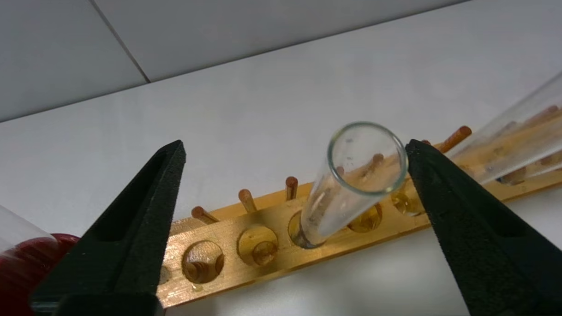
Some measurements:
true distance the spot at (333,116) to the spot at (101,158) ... 0.22 meters
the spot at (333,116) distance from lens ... 0.28 meters
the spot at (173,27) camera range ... 0.26 meters
